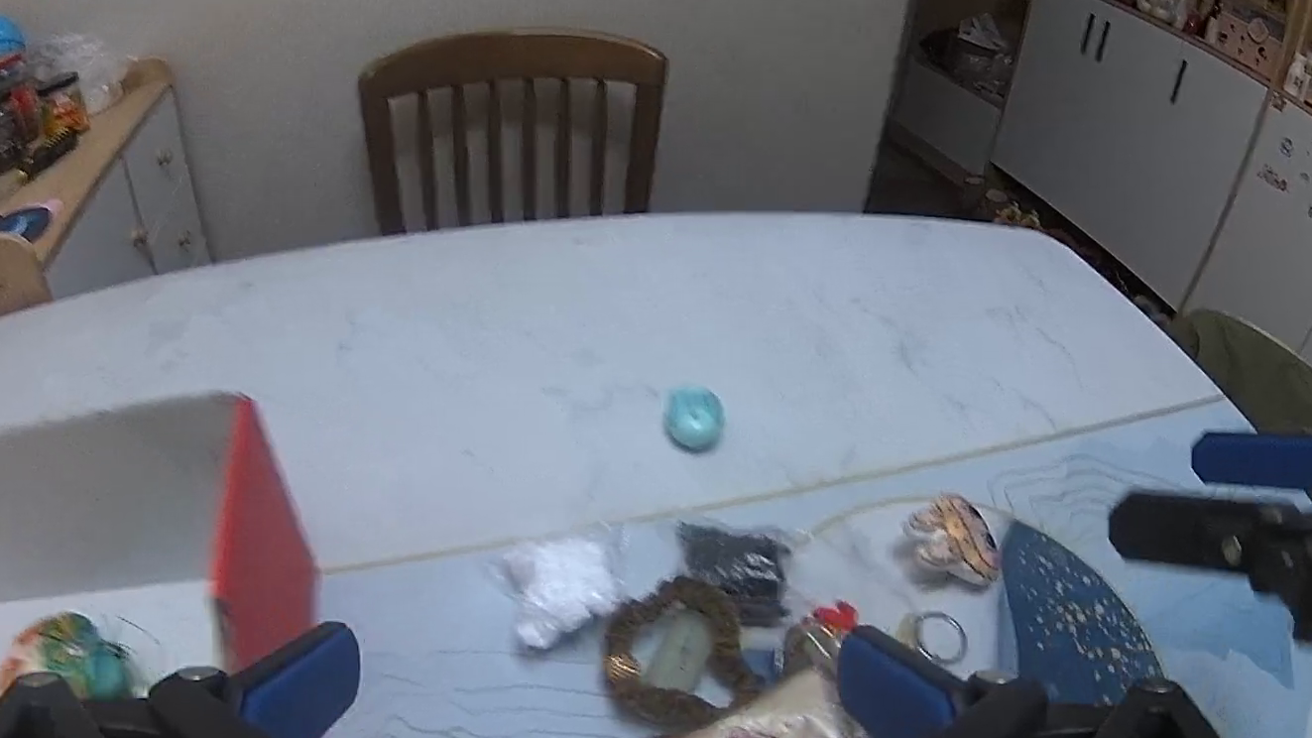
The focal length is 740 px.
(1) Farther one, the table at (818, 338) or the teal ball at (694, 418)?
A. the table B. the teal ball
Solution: A
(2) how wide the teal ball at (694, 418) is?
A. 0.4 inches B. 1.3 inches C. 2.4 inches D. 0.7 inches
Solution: B
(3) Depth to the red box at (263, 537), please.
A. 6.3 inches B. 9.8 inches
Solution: B
